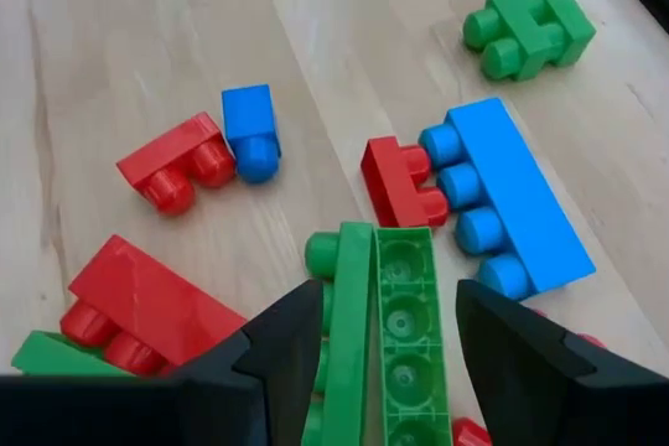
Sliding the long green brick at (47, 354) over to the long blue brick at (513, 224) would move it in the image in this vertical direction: up.
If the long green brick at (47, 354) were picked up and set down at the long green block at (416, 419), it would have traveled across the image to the right.
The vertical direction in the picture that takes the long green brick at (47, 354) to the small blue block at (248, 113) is up.
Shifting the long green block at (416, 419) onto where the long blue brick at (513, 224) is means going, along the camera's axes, 6.4cm to the right, 9.3cm up and 4.4cm forward.
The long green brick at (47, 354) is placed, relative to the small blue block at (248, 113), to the left in this shot.
